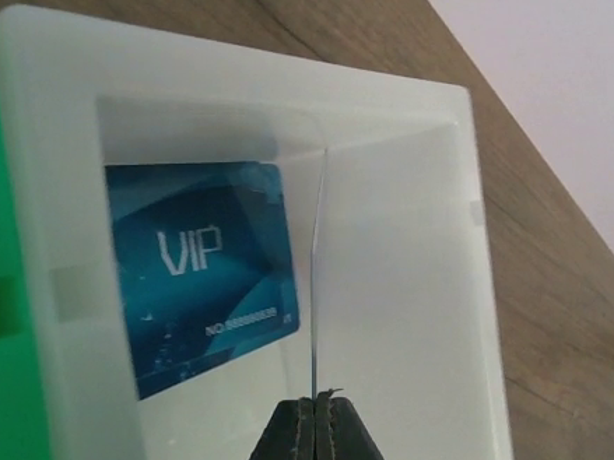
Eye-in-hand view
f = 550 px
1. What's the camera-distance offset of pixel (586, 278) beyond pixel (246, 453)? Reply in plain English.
About 27.7 centimeters further away.
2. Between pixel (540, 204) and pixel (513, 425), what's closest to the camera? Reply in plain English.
Pixel (513, 425) is closer.
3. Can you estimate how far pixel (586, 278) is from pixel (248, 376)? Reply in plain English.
Looks like 37.5 centimeters.
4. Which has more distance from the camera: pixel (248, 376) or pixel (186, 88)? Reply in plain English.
Pixel (248, 376) is more distant.
